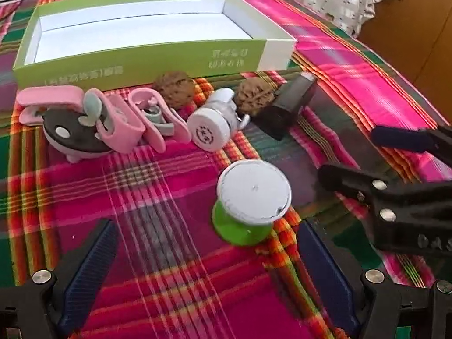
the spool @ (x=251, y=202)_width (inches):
1.2
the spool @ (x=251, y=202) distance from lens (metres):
0.113
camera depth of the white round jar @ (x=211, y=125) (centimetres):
15.2
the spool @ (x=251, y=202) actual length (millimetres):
44
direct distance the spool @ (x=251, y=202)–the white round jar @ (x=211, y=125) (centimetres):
5.6
